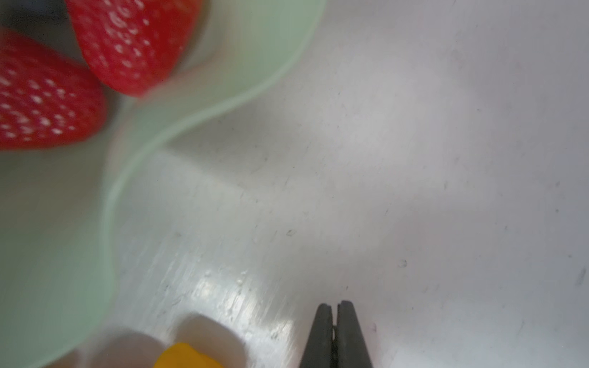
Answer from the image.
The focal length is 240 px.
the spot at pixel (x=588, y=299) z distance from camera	5in.
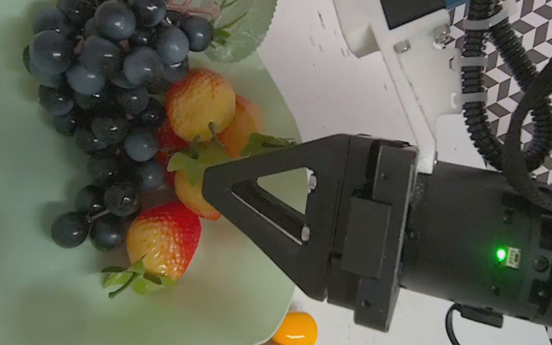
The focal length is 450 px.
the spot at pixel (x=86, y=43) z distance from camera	8in.
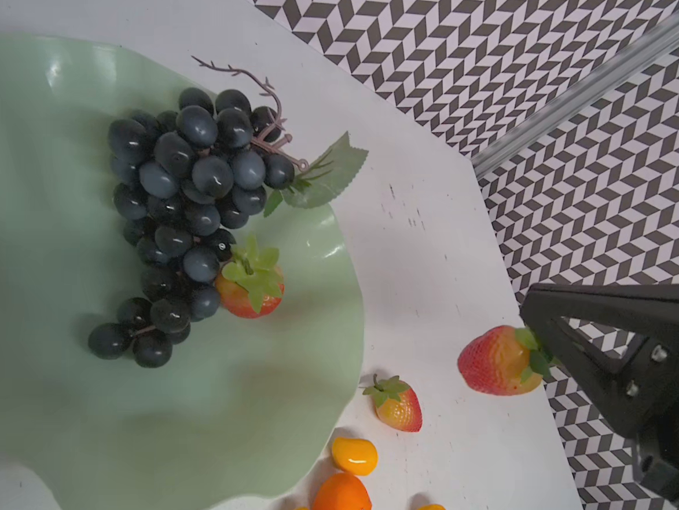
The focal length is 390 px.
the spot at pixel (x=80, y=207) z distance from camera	9in.
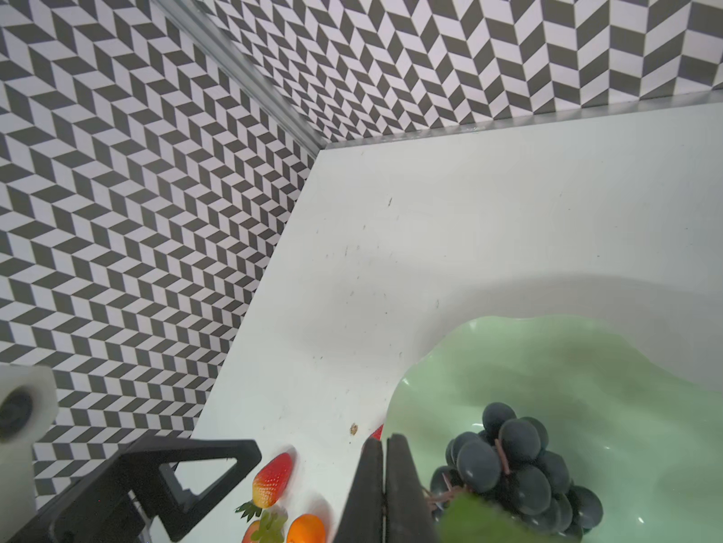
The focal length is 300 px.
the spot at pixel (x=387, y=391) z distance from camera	13in.
